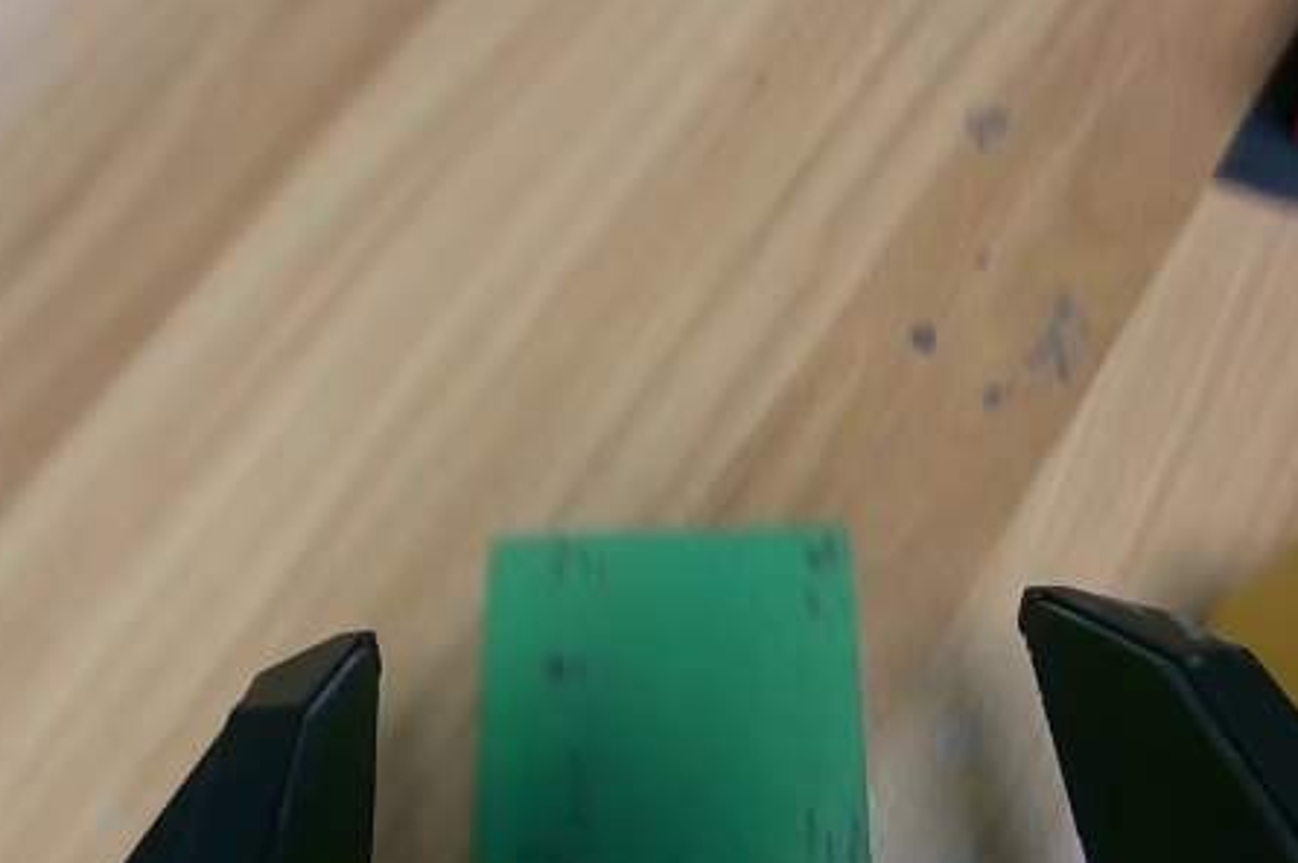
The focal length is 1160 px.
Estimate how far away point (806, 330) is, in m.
0.181
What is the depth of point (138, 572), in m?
0.183
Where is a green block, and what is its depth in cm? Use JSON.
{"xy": [672, 712], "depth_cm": 12.2}
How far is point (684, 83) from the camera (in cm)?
20.4
